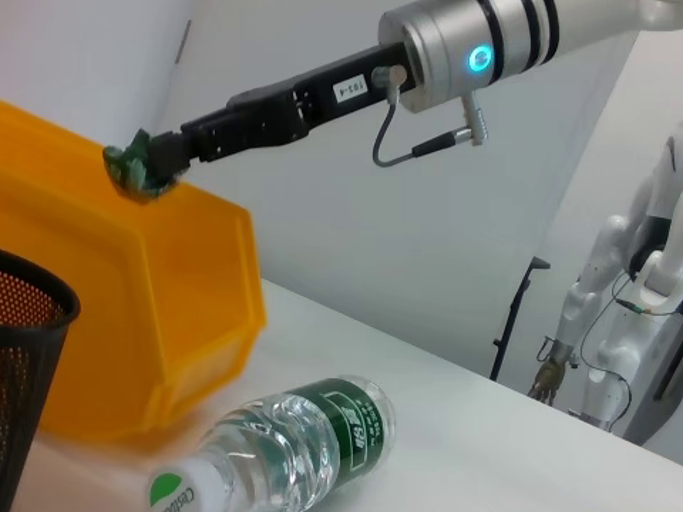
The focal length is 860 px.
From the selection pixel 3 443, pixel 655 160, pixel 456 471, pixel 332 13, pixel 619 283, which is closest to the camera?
pixel 3 443

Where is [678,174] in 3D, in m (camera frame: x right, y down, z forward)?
(0.726, -0.176, 1.916)

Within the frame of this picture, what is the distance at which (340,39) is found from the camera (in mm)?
835

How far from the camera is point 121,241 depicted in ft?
1.283

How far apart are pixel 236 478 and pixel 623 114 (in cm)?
250.7

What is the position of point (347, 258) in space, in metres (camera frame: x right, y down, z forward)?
(0.006, 0.002, 0.864)

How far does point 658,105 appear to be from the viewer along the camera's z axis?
8.633 ft

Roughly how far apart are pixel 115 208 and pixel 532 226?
0.431 m

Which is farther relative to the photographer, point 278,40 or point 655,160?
point 655,160

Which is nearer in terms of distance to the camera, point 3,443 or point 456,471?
point 3,443

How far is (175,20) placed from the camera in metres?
0.835

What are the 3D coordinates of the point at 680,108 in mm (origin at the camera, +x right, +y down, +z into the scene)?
(995, -431, 2615)

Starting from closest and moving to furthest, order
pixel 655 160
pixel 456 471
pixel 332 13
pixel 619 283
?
pixel 456 471 → pixel 332 13 → pixel 619 283 → pixel 655 160

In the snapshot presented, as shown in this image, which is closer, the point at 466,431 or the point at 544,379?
the point at 466,431

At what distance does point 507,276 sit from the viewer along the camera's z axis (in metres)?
0.834

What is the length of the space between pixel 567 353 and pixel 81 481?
2045mm

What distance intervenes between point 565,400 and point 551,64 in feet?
5.529

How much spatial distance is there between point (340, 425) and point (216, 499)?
0.094 meters

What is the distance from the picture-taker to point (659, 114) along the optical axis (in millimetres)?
2633

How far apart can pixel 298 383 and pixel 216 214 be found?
163 millimetres

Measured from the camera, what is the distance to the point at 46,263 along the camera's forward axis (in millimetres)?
408

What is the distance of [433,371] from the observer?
0.763 meters

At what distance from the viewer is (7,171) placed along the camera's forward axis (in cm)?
40.5
